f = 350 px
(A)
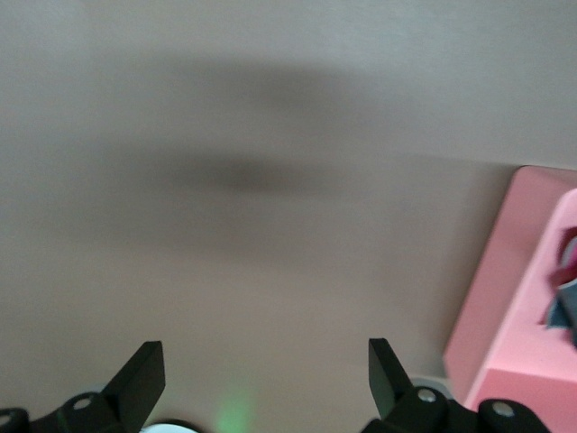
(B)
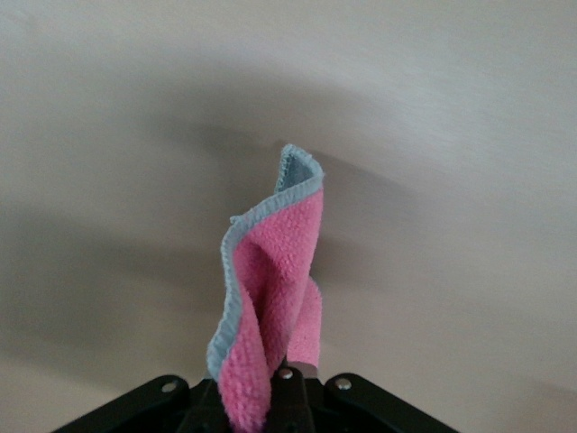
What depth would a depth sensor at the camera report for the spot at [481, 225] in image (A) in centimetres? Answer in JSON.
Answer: {"estimate_cm": 41.9}
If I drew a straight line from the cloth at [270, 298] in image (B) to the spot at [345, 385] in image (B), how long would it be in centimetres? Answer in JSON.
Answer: {"estimate_cm": 3.9}
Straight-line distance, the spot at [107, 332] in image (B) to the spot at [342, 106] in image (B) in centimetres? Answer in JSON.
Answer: {"estimate_cm": 22.6}
